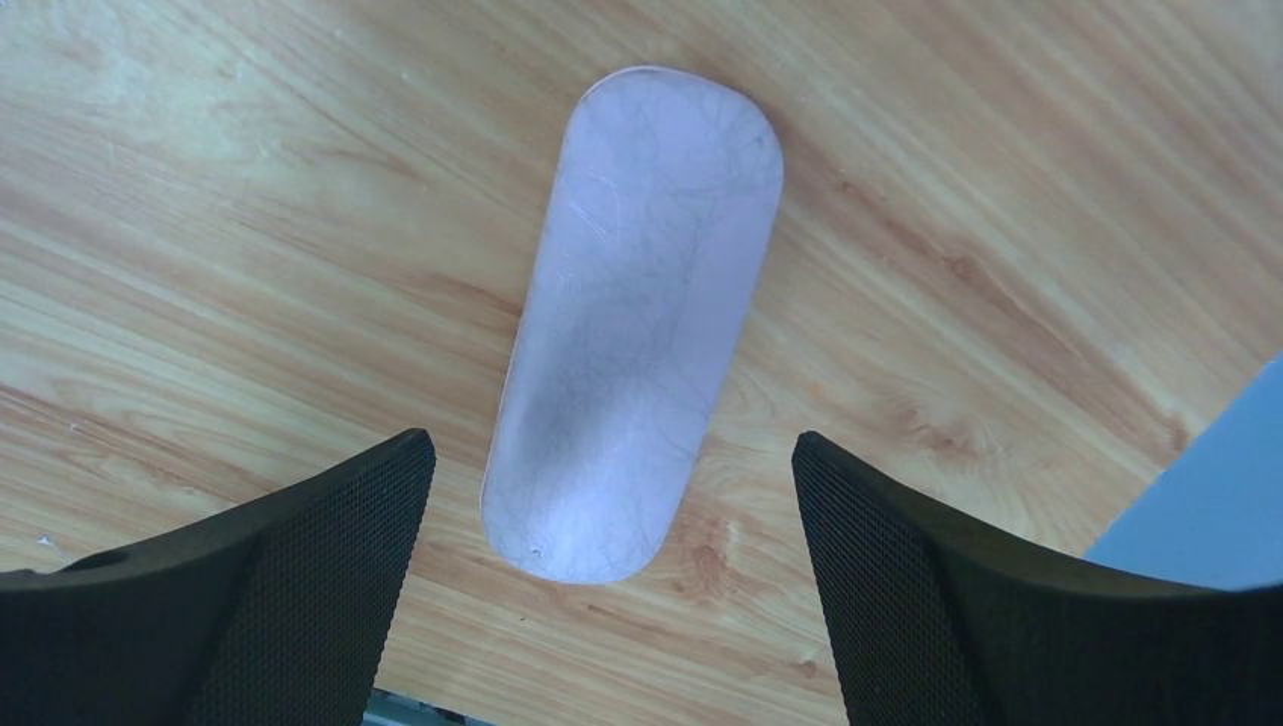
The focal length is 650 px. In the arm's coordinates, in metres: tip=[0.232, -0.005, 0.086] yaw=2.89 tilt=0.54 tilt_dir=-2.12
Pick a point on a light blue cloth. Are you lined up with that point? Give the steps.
Light blue cloth: at (1196, 536)
Spot straight below the gripper: (593, 387)
Gap right in the image: about 0.274 m
Gap up in the image: about -0.104 m
Image right, in the arm's axes = (cos(yaw), sin(yaw)) = (cos(2.89), sin(2.89)) = (-0.969, 0.249)
Image up, in the arm's axes = (-sin(yaw), cos(yaw)) = (-0.249, -0.969)
Move = gap right * image right + gap up * image up = 0.274 * (-0.969, 0.249) + (-0.104) * (-0.249, -0.969) = (-0.240, 0.169) m
Target = tip + move = (0.232, -0.005) + (-0.240, 0.169) = (-0.008, 0.164) m
Distance to move = sqrt((-0.240)^2 + 0.169^2) = 0.294 m
Lined up (within 0.02 m)? 0.294 >= 0.02, so no
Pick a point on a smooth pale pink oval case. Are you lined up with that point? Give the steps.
Smooth pale pink oval case: at (671, 167)
Spot straight below the gripper: (593, 387)
Gap right in the image: about 0.021 m
Gap up in the image: about 0.058 m
Image right, in the arm's axes = (cos(yaw), sin(yaw)) = (cos(2.89), sin(2.89)) = (-0.969, 0.249)
Image up, in the arm's axes = (-sin(yaw), cos(yaw)) = (-0.249, -0.969)
Move = gap right * image right + gap up * image up = 0.021 * (-0.969, 0.249) + 0.058 * (-0.249, -0.969) = (-0.035, -0.051) m
Target = tip + move = (0.232, -0.005) + (-0.035, -0.051) = (0.197, -0.056) m
Distance to move = sqrt((-0.035)^2 + (-0.051)^2) = 0.062 m
Lined up (within 0.02 m)? 0.062 >= 0.02, so no
